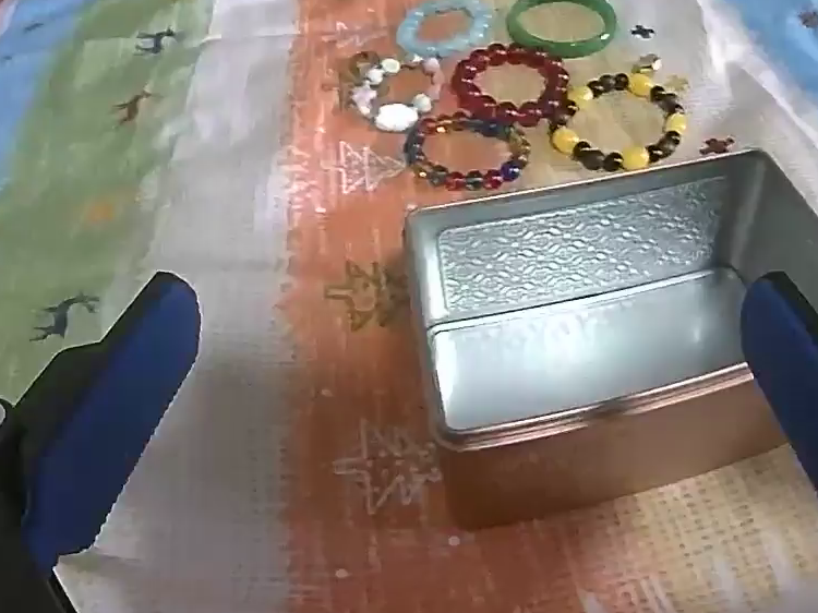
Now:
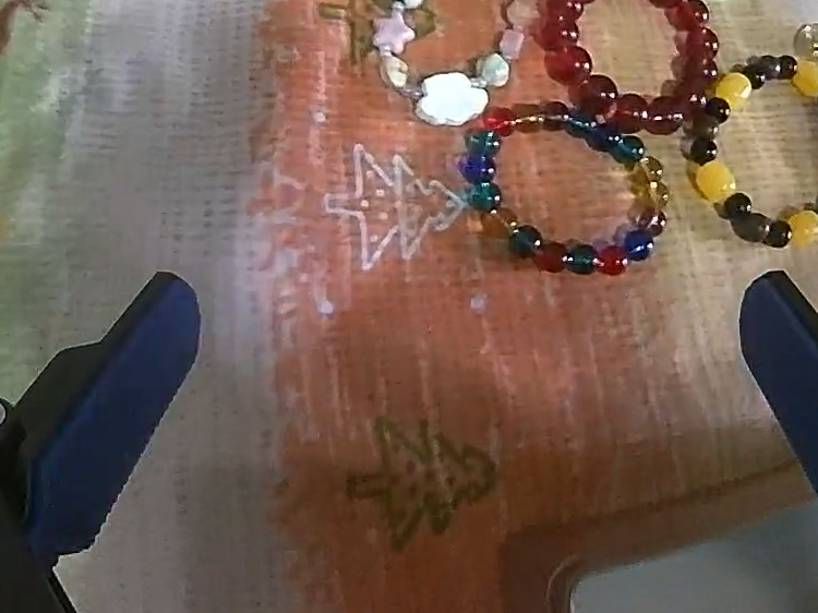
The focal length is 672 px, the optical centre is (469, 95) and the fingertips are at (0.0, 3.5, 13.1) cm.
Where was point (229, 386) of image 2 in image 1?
[259, 240]
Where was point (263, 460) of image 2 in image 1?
[275, 277]
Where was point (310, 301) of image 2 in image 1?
[311, 206]
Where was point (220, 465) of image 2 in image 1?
[247, 277]
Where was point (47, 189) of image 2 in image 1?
[161, 173]
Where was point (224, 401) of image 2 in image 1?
[255, 246]
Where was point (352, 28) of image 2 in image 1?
[340, 94]
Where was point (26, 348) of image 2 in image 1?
[140, 242]
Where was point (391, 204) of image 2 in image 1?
[361, 167]
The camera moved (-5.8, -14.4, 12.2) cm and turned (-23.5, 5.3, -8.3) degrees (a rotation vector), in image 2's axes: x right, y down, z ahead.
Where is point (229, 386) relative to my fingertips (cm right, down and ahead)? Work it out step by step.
In image 1: (259, 240)
Lens distortion: large, but it has little effect on this depth
Without the rotation = (259, 240) rotated by (23.5, -5.3, 8.3) degrees = (187, -77)
Shift in y = -77 - 386 = -463 px
Pixels from centre = -77 - 95 = -172 px
Depth = (focal length * move down - pixels from centre * move ahead) / shift = (672 * (-14.4) - (-172) * 12.2) / (-463) = (-9676.8 - (-2098.4)) / (-463) = -7578.4 / (-463) = 16.4 cm
Right of the camera ≈ -6.6 cm
Down from the camera ≈ 8.0 cm
Offset = (right, down, depth) - fingertips = (-6.6, 8.0, 16.4) - (0.0, 3.5, 13.1) = (-6.6, 4.5, 3.3) cm
Between the fingers? no
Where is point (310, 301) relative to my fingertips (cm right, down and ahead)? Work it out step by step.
In image 1: (311, 206)
Lens distortion: small
Without the rotation = (311, 206) rotated by (23.5, -5.3, 8.3) degrees = (244, -105)
Shift in y = -105 - 301 = -406 px
Pixels from centre = -105 - 95 = -200 px
Depth = (focal length * move down - pixels from centre * move ahead) / shift = (672 * (-14.4) - (-200) * 12.2) / (-406) = (-9676.8 - (-2440)) / (-406) = -7236.8 / (-406) = 17.8 cm
Right of the camera ≈ -4.4 cm
Down from the camera ≈ 5.8 cm
Offset = (right, down, depth) - fingertips = (-4.4, 5.8, 17.8) - (0.0, 3.5, 13.1) = (-4.4, 2.3, 4.7) cm
Between the fingers? no
